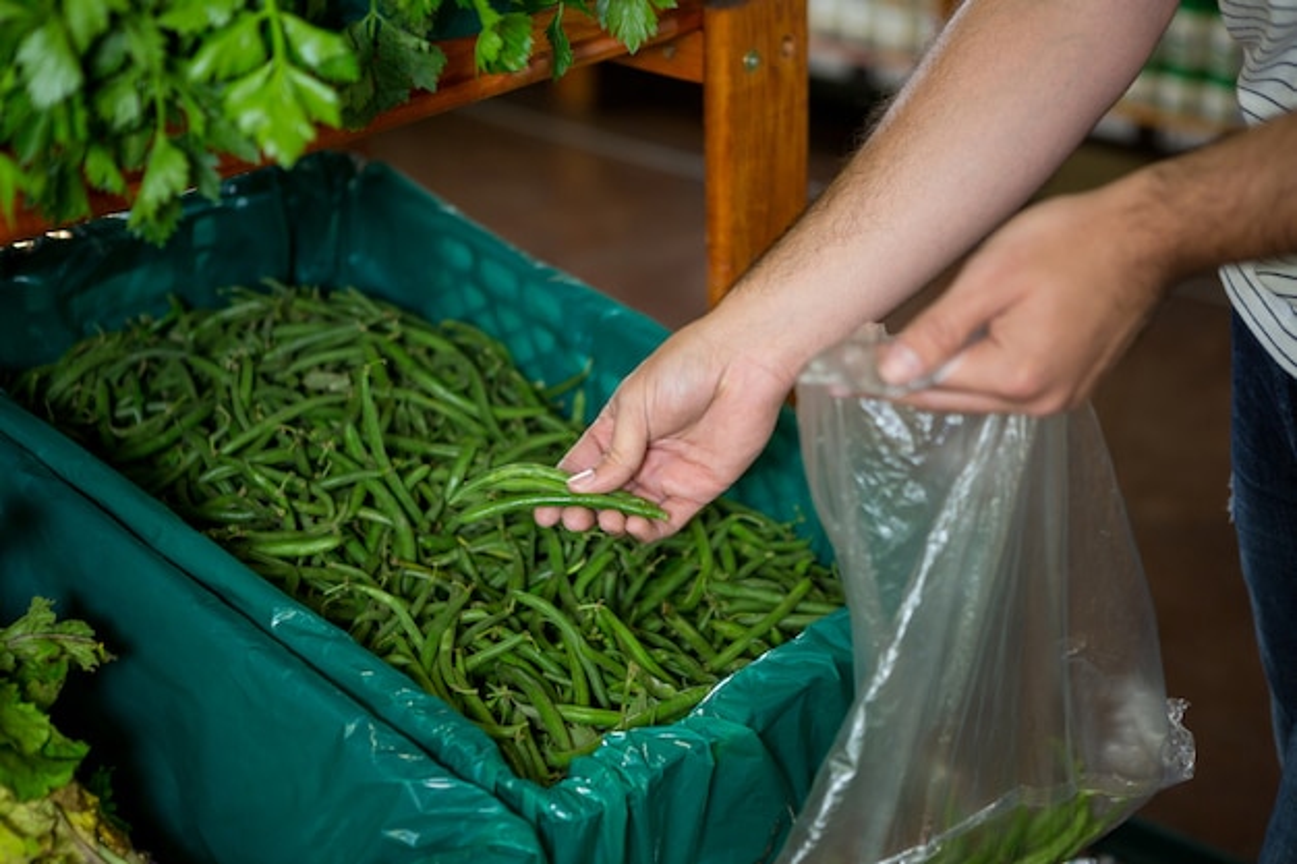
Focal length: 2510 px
### Estimate how far from the lens the green vegetable leaf at (270, 114) is. Report lengths in meters. Answer in JSON.
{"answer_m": 1.4}

